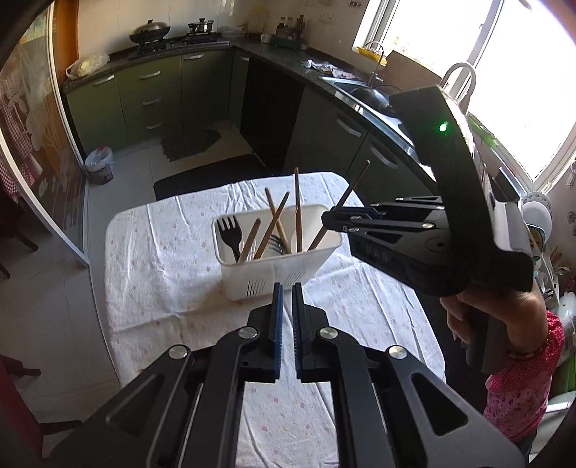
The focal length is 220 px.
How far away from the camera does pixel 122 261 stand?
0.330m

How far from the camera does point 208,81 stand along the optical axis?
4.305ft

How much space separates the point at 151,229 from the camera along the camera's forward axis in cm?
37.9

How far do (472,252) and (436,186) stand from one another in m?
0.609

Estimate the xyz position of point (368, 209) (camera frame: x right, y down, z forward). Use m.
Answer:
(0.073, -0.024, 0.186)

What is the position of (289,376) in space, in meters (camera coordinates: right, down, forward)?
(0.005, 0.220, 0.297)

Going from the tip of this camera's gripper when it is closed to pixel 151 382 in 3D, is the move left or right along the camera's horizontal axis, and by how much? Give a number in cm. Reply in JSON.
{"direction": "left", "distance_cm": 4.2}

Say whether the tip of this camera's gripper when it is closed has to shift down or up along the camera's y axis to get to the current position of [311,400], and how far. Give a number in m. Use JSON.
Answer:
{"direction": "down", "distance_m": 0.227}

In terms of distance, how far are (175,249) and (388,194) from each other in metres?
0.698

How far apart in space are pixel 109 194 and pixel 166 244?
4.418ft

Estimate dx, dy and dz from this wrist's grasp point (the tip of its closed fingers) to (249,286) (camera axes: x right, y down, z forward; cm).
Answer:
(-4.8, 3.3, 15.9)

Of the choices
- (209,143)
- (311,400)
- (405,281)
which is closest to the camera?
(405,281)

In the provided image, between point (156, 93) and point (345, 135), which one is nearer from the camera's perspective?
point (345, 135)

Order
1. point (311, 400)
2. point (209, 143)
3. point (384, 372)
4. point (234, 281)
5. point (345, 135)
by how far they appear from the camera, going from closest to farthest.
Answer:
point (384, 372) < point (234, 281) < point (311, 400) < point (345, 135) < point (209, 143)

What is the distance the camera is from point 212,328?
1.029 feet

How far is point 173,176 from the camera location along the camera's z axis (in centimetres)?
136.7

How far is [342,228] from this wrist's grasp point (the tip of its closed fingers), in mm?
85

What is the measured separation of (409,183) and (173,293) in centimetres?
71.9

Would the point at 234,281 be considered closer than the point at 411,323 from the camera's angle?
Yes

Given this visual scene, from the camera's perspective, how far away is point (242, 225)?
10.20 inches

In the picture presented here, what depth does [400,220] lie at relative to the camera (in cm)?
17.7

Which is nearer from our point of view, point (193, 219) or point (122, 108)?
point (193, 219)

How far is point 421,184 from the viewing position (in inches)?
23.36

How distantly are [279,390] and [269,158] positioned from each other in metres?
1.341

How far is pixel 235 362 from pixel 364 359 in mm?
43

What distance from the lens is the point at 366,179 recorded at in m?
0.791

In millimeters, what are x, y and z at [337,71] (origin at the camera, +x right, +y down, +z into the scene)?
(278, -879, 925)
